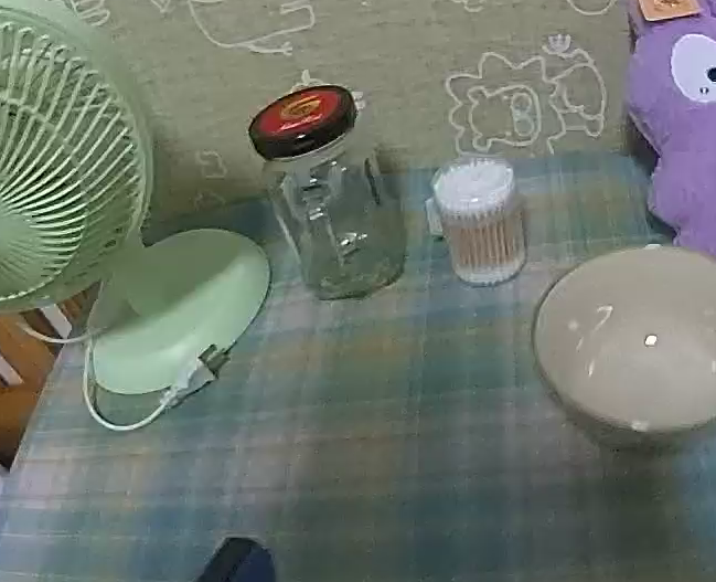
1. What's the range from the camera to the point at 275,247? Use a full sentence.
The photo places the point at 275,247 at a depth of 0.579 m.
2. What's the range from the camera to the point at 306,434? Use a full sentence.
The photo places the point at 306,434 at a depth of 0.426 m.
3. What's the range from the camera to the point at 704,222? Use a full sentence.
The photo places the point at 704,222 at a depth of 0.393 m.
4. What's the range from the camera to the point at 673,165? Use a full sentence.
The photo places the point at 673,165 at a depth of 0.407 m.
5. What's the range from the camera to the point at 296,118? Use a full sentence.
The photo places the point at 296,118 at a depth of 0.433 m.
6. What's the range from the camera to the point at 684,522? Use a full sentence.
The photo places the point at 684,522 at a depth of 0.305 m.
